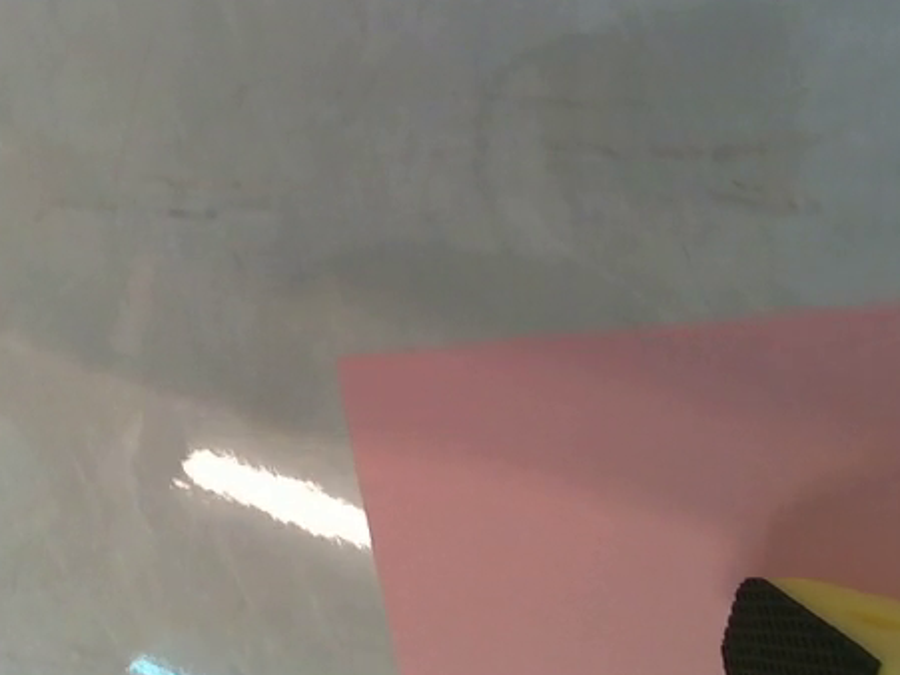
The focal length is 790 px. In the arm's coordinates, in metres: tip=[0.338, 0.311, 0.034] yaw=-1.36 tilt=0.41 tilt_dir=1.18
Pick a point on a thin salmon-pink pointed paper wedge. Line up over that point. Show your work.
Thin salmon-pink pointed paper wedge: at (573, 496)
Going straight down, the gripper lands at: (406, 535)
Offset right in the picture ≈ 0.022 m
Offset up in the picture ≈ 0.010 m
Picture right, in the arm's axes = (cos(yaw), sin(yaw)) = (cos(-1.36), sin(-1.36)) = (0.209, -0.978)
Picture up, in the arm's axes = (-sin(yaw), cos(yaw)) = (0.978, 0.209)
Move = offset right * picture right + offset up * picture up = 0.022 * (0.209, -0.978) + 0.010 * (0.978, 0.209) = (0.014, -0.019) m
Goal = tip + move = (0.338, 0.311) + (0.014, -0.019) = (0.352, 0.292) m
Length of the move = sqrt(0.014^2 + (-0.019)^2) = 0.024 m
Already lined up (within 0.02 m)? 0.024 >= 0.02, so no
